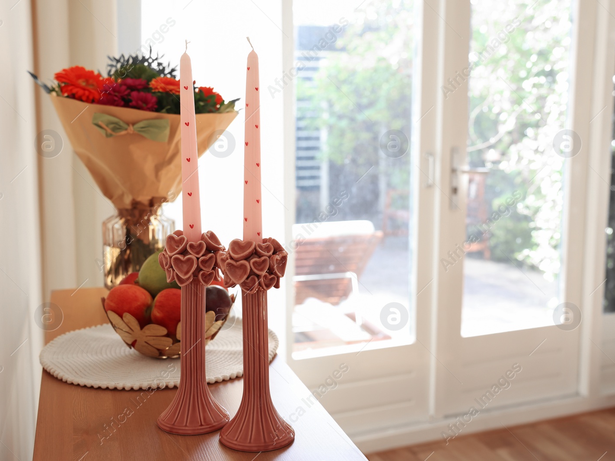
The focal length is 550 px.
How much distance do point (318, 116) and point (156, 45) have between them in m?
0.64

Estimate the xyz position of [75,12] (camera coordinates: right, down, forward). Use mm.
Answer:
(-693, -652, 1634)

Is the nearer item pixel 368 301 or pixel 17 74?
pixel 17 74

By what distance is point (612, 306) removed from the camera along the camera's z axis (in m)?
2.57

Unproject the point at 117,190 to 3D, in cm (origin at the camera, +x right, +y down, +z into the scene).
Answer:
(-38, -8, 109)

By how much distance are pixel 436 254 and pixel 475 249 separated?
0.74ft

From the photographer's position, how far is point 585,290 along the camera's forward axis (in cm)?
245

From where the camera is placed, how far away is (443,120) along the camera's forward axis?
214 cm

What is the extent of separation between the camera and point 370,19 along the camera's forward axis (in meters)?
2.05

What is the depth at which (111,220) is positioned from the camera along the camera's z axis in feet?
3.74

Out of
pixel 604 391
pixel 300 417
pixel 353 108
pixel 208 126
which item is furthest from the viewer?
pixel 604 391

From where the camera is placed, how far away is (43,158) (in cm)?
166

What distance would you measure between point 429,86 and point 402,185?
1.30ft

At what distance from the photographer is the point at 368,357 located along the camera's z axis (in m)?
2.16

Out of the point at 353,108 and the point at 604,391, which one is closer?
the point at 353,108

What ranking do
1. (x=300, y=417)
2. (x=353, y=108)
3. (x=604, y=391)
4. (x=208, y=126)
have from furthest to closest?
(x=604, y=391)
(x=353, y=108)
(x=208, y=126)
(x=300, y=417)

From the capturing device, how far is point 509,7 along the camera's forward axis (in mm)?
2216

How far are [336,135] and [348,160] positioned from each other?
0.11 meters

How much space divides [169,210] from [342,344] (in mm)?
869

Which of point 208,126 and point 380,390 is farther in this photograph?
point 380,390

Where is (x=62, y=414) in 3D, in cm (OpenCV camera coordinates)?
(-28, 21, 62)

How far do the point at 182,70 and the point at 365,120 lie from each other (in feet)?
5.34

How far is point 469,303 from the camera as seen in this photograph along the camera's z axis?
7.69ft
